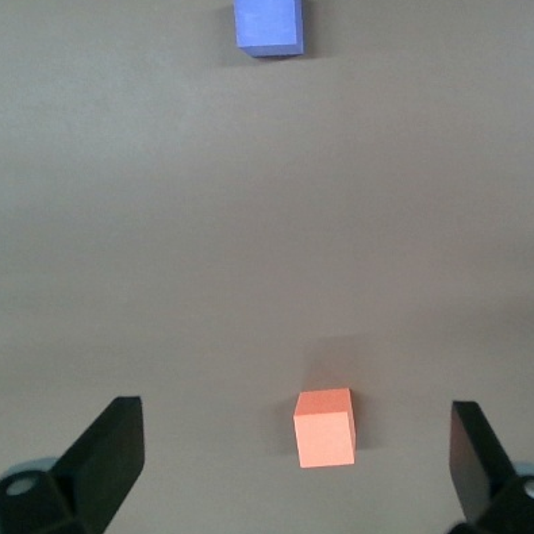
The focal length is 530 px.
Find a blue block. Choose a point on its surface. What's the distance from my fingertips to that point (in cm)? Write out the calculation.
Where the fingertips would meet: pixel (301, 410), depth ≈ 16.4 cm
Blue block: pixel (268, 7), depth ≈ 50.7 cm
Ahead = object depth - fingertip depth = 50.7 - 16.4 = 34.3 cm
Right of the fingertips ≈ -5.5 cm
Down from the fingertips ≈ -26.6 cm
Total distance = sqrt(ahead^2 + right^2 + down^2) = sqrt(34.3^2 + (-5.5)^2 + (-26.6)^2) = 43.8 cm
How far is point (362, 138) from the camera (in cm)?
58.0
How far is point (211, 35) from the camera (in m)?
0.571
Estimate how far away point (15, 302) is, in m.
0.630
